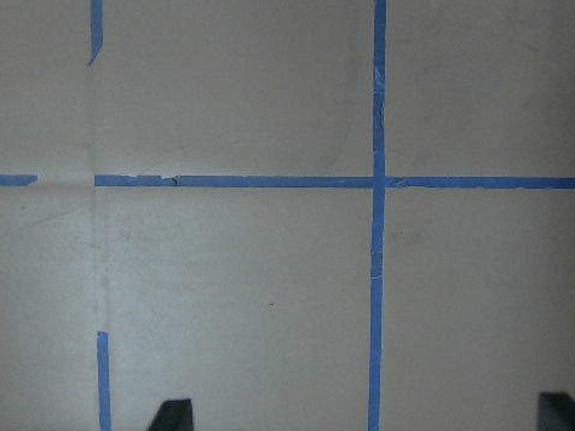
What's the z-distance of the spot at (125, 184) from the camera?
about 505 mm
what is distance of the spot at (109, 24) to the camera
about 490 mm
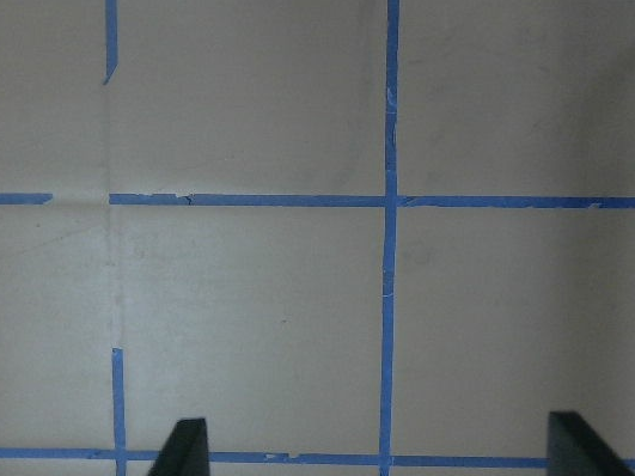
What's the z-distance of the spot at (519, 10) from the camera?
about 465 mm
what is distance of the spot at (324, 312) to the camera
about 504 mm
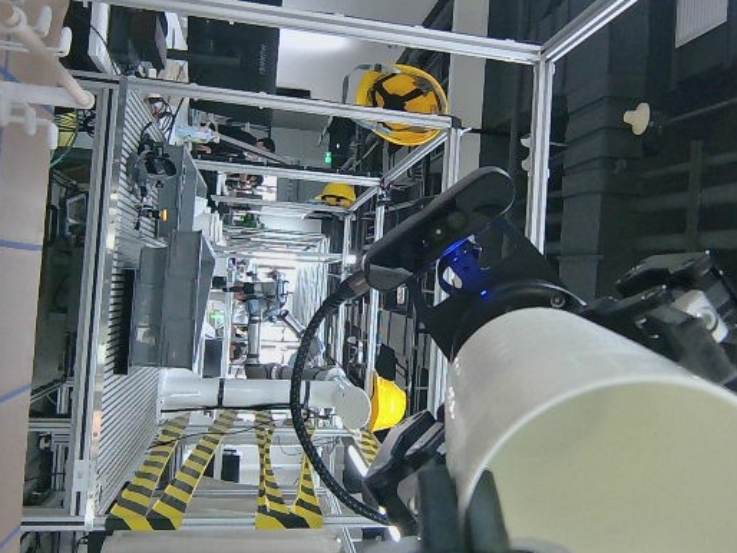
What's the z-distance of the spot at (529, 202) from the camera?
about 1353 mm
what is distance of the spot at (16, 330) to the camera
about 1105 mm
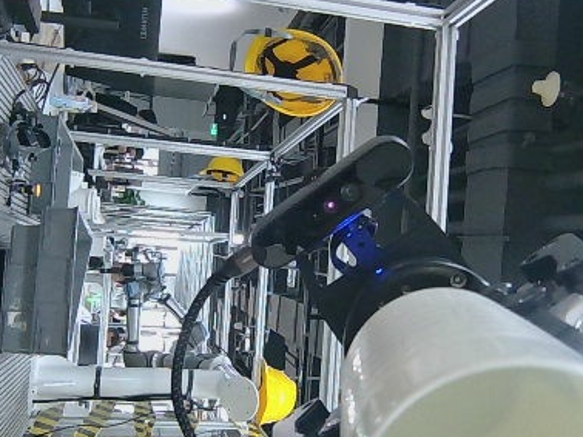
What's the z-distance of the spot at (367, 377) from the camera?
about 175 mm
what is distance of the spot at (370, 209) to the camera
about 330 mm
